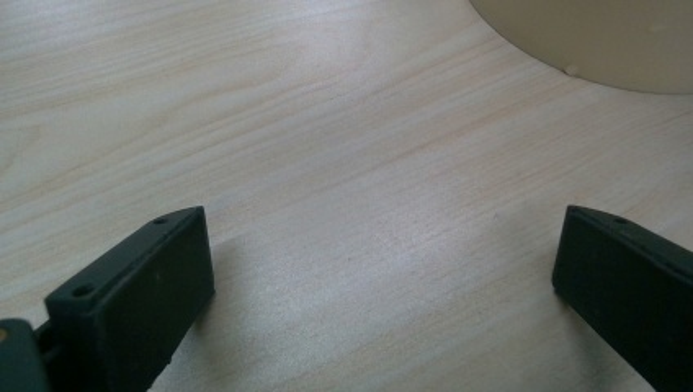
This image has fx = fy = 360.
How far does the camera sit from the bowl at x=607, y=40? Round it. Estimated at 12 cm.
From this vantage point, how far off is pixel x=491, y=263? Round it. Estimated at 11 cm.
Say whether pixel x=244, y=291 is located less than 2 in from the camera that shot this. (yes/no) No
